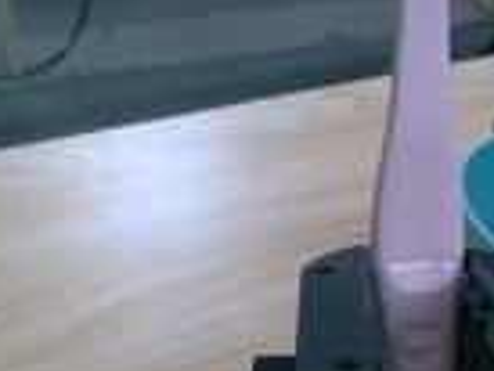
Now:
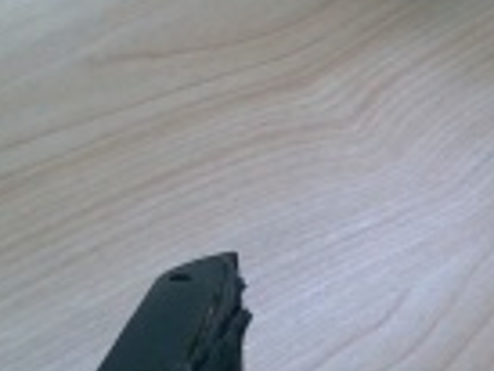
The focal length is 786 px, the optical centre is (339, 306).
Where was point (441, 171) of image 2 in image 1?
out of view
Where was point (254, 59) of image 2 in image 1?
out of view
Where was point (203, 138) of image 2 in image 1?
out of view
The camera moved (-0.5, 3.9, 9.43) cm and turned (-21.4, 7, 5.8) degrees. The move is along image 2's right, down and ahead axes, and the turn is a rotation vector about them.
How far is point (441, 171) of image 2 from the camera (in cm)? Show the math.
Same point in image 1: out of view, so can't triangulate
Depth ≈ 21.0 cm
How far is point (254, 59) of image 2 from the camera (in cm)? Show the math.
Same point in image 1: out of view, so can't triangulate
Depth ≈ 21.0 cm
